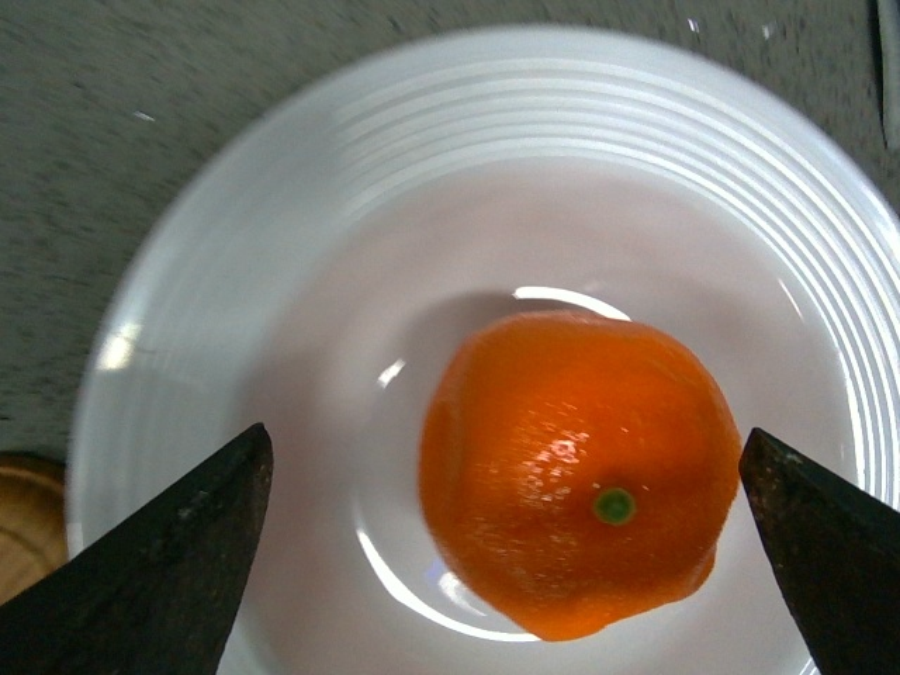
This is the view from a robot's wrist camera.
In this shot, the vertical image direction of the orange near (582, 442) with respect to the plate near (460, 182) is down.
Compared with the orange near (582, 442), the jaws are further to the left in the image.
